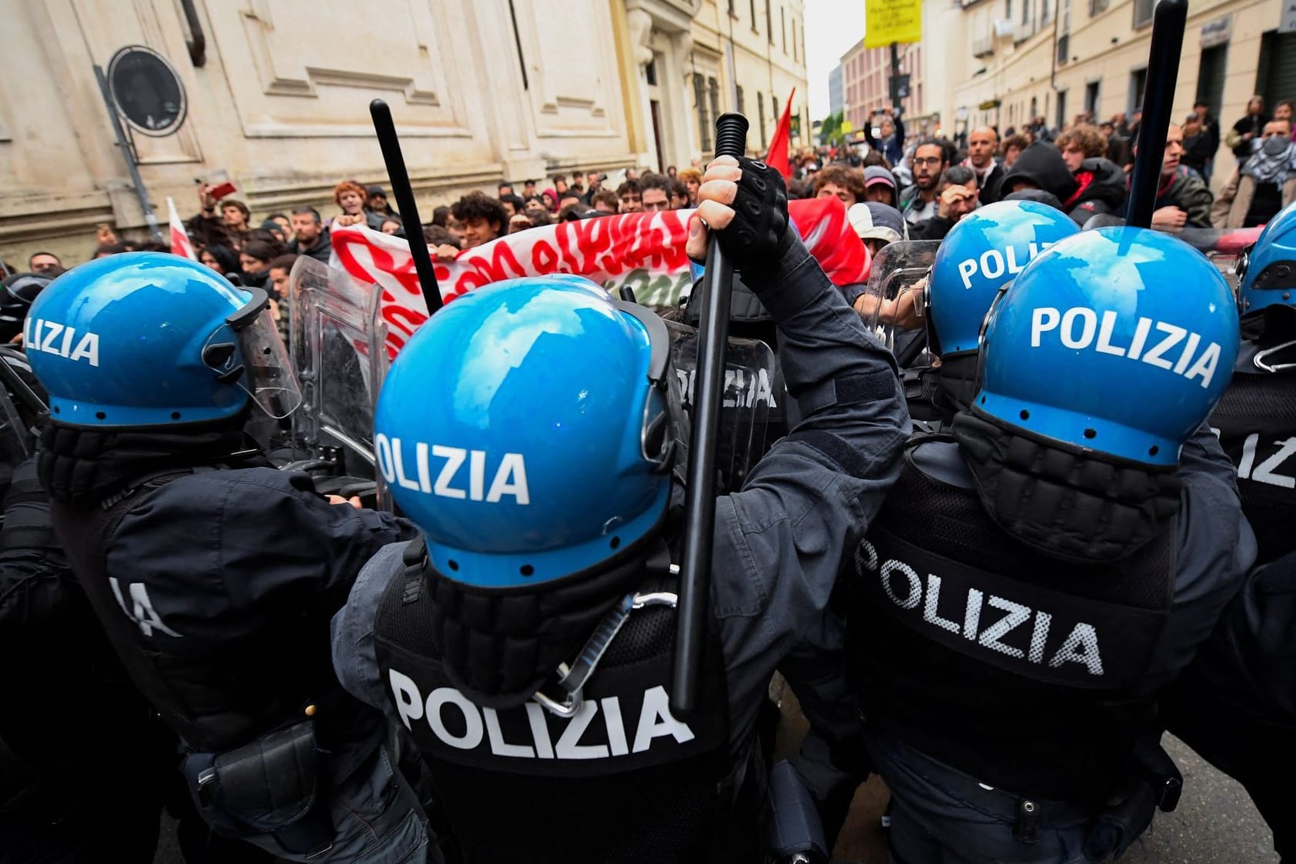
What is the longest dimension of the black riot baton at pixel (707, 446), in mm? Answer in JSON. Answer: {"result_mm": 515}
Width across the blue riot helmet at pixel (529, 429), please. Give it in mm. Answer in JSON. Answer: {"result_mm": 269}
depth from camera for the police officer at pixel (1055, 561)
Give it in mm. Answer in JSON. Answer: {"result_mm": 819}
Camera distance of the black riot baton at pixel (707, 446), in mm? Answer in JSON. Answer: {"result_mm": 695}
